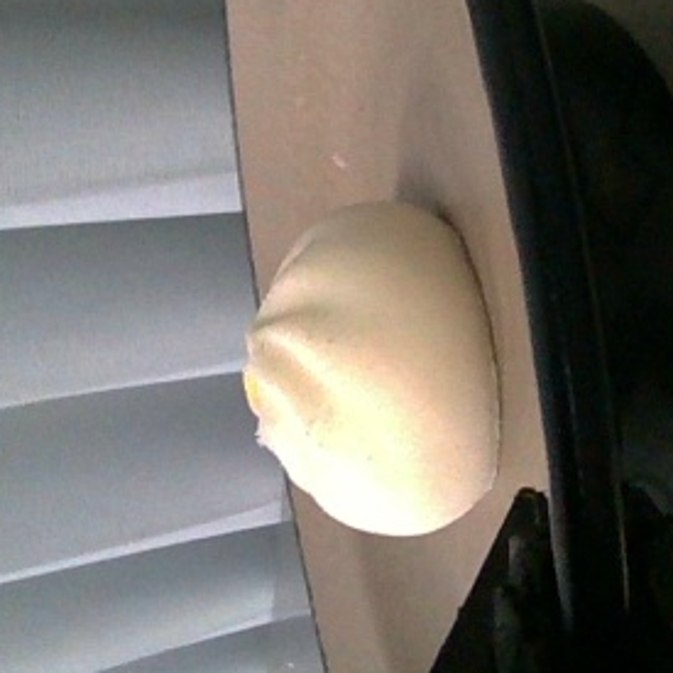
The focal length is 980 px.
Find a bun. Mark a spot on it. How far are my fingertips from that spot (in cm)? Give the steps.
Where the fingertips would meet: pixel (550, 514), depth ≈ 10.0 cm
Bun: pixel (380, 363), depth ≈ 15.4 cm
Forward = object depth − fingertip depth = 15.4 − 10.0 = 5.4 cm
Right of the fingertips ≈ -2.3 cm
Down from the fingertips ≈ -1.2 cm
Total distance = √(forward² + right² + down²) = √(5.4² + (-2.3)² + (-1.2)²) = 6.0 cm
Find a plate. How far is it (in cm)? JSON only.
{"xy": [324, 15], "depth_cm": 20.1}
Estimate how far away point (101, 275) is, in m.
0.45
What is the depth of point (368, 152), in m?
0.21
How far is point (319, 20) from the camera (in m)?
0.20
